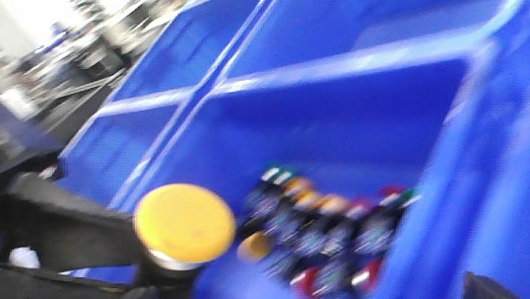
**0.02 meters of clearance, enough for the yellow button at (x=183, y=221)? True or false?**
False

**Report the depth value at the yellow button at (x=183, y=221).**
19.2 centimeters

